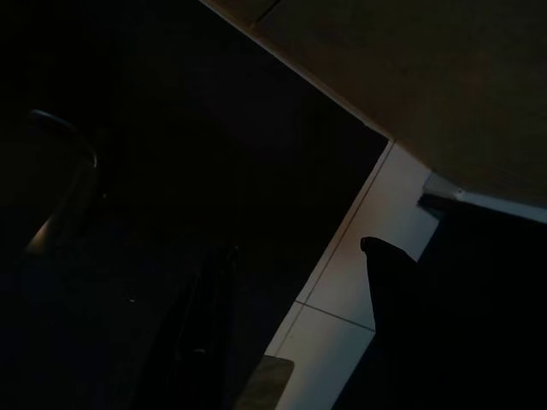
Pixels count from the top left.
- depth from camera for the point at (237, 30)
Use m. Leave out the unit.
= 0.600
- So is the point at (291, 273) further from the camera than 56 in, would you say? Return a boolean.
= false
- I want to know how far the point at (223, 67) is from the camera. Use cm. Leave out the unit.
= 60.7
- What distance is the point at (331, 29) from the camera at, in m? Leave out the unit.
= 0.408
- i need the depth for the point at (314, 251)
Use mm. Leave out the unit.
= 766
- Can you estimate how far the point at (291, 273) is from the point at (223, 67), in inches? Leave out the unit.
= 17.5
